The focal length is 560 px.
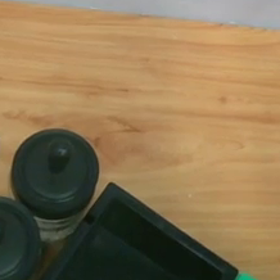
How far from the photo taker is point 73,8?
1.925 feet

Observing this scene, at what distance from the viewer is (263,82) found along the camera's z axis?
600 millimetres

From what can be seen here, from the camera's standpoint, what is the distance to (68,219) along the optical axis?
0.41 meters

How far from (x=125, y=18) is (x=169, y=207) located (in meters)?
0.21

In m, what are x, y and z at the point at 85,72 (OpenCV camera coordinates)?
(-0.055, -0.069, 0.559)

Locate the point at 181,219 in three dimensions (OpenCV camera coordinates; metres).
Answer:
(0.039, 0.072, 0.520)

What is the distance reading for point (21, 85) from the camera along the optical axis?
0.54 m

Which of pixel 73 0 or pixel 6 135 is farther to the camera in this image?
pixel 73 0

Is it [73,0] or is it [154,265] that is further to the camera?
[73,0]

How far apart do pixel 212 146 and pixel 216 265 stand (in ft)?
0.51

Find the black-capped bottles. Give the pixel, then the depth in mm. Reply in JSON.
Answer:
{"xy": [6, 244], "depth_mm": 369}

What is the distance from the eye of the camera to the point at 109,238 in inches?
19.40

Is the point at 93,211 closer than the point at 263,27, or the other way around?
the point at 93,211

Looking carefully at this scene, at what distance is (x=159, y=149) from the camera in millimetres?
543

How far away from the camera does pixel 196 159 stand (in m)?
0.55

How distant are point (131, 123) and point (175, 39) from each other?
11.6cm

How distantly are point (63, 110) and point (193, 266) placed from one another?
194 mm

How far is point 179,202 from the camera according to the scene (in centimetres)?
52.6
